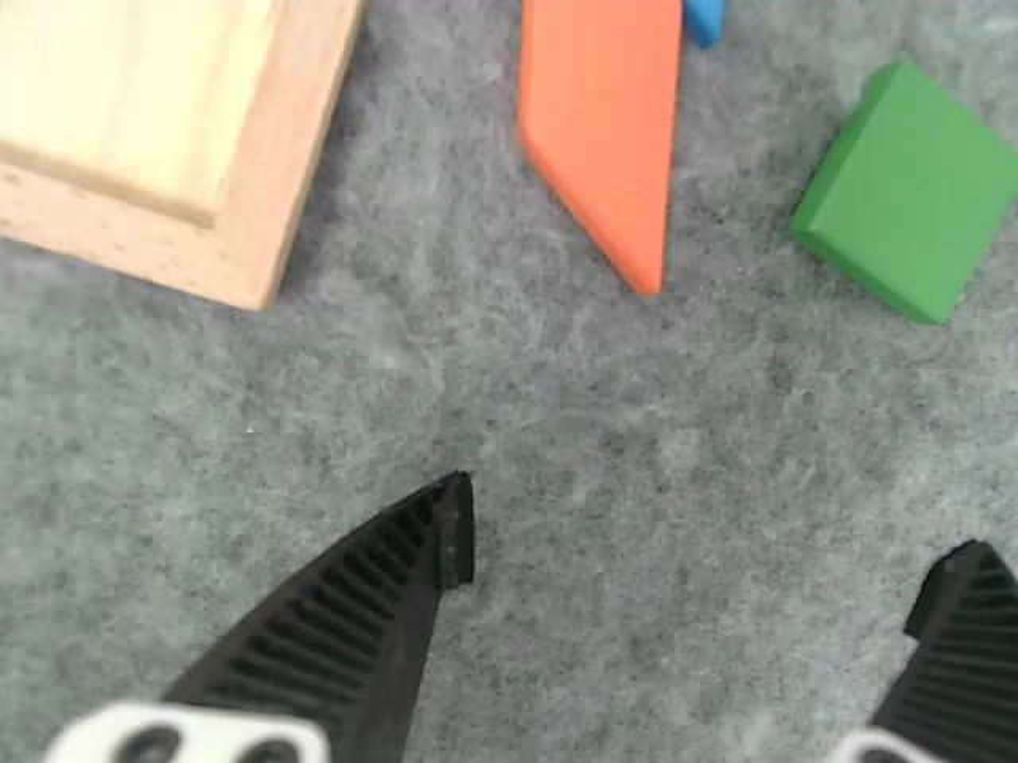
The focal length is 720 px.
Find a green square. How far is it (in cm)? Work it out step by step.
Position in the image: (909, 191)
Opposite edges: (859, 282), (962, 106)
Apparent span = sqrt((962 - 859)^2 + (282 - 106)^2) = 204 px
Actual span: about 3.6 cm
Depth = focal length * actual span / apparent span = 720 * 3.6 / 204 = 12.7 cm
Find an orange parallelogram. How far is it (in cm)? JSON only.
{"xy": [605, 129], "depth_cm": 11.7}
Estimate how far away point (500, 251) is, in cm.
12.5
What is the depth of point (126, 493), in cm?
11.6
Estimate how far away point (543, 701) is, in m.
0.138
